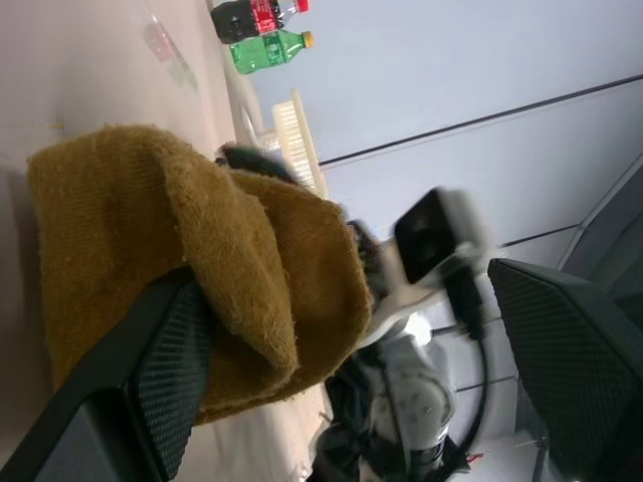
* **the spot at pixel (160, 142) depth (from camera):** 9 cm.
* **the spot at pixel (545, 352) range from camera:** 8 cm.
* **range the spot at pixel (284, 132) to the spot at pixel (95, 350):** 58 cm.
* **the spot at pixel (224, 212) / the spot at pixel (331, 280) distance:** 4 cm.
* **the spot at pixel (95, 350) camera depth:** 6 cm.
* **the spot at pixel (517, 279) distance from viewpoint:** 9 cm.
